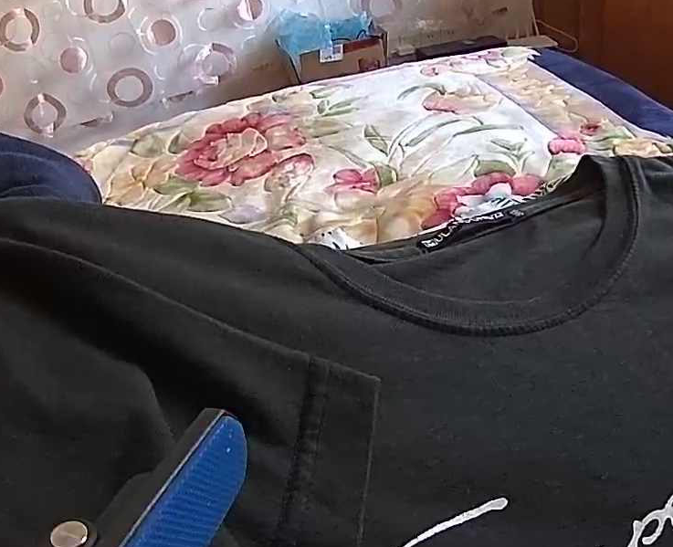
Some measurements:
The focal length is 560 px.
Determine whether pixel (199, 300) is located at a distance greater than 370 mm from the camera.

nope

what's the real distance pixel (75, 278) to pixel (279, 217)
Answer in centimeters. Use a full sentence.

The vector from pixel (75, 278) to pixel (279, 217) has a length of 66.5 cm.

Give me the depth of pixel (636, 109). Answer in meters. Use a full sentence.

From where the picture was taken, pixel (636, 109) is about 0.948 m away.

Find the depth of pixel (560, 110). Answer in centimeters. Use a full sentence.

The camera sees pixel (560, 110) at a depth of 98.4 cm.

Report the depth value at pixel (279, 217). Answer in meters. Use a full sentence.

Measured from the camera, pixel (279, 217) is 0.824 m away.

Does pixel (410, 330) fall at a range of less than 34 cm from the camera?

yep

